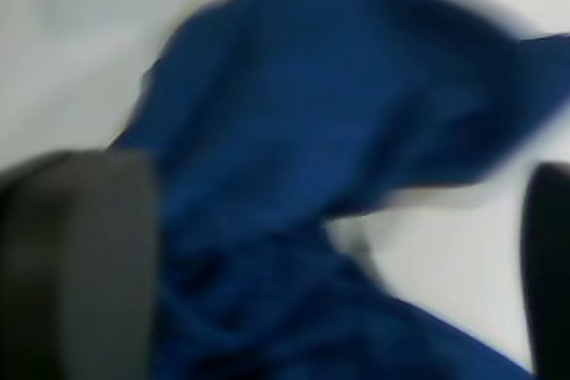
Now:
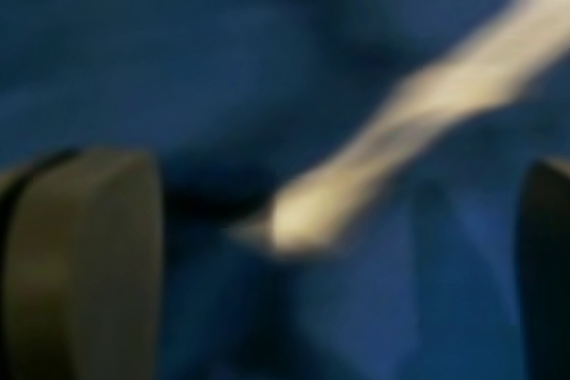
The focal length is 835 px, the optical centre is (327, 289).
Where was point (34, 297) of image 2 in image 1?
on the gripper
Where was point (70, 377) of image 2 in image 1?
on the gripper
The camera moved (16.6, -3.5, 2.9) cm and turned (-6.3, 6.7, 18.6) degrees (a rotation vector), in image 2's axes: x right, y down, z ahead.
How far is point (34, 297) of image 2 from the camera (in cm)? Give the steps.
Match in image 1: it moves with the camera, so can't triangulate
Estimated depth ≈ 8.1 cm
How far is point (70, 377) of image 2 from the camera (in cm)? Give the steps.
Match in image 1: it moves with the camera, so can't triangulate
Estimated depth ≈ 8.4 cm
